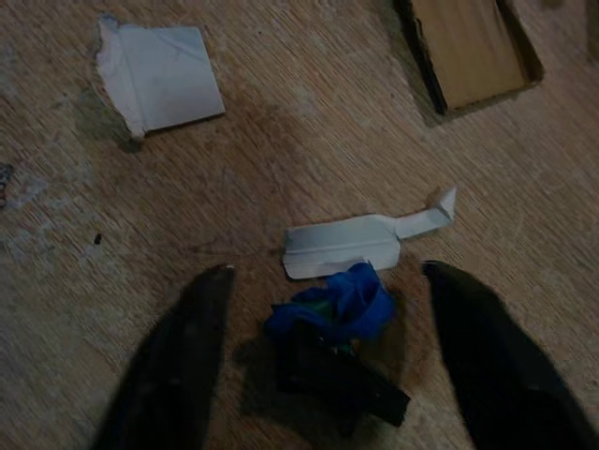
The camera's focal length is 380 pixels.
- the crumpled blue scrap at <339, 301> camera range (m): 0.104
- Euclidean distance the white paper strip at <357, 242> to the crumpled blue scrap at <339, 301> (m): 0.023
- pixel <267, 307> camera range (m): 0.117
